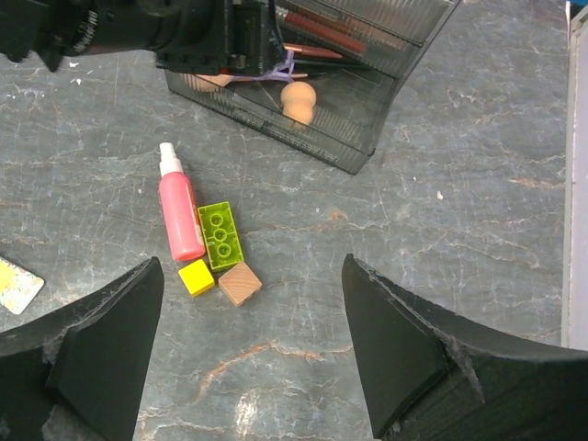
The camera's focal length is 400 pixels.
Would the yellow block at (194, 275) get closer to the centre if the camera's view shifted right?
no
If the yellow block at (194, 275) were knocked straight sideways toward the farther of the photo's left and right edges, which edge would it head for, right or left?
right
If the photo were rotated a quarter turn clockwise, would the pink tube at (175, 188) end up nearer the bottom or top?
top
